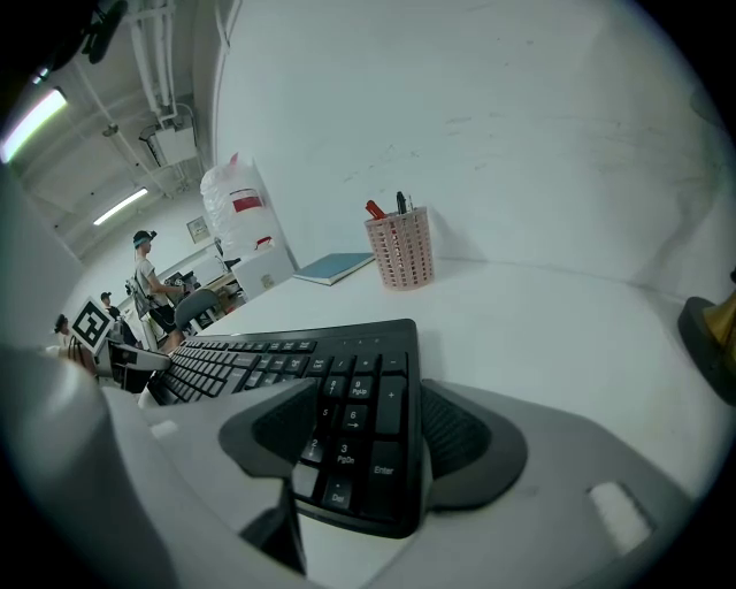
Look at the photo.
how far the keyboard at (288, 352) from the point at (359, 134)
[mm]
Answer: The distance is about 383 mm.
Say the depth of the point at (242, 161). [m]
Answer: Approximately 0.645 m.
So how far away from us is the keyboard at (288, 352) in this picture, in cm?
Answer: Close to 14.1 cm.
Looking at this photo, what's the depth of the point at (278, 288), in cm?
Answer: It's 43.4 cm away.
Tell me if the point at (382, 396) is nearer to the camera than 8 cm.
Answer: no
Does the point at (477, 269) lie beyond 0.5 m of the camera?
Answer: no
